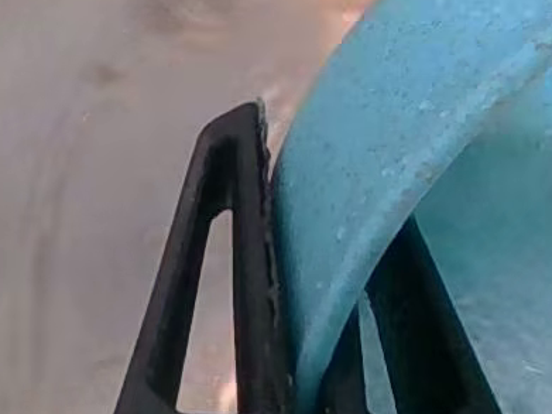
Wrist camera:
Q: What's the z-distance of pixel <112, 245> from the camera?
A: 0.407 m
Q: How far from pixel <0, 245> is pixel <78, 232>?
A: 0.035 m
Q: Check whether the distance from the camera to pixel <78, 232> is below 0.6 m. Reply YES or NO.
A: YES
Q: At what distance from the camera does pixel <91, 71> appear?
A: 0.410 m
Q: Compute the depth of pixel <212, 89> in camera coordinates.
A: 0.419 m
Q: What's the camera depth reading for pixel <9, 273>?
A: 0.397 m
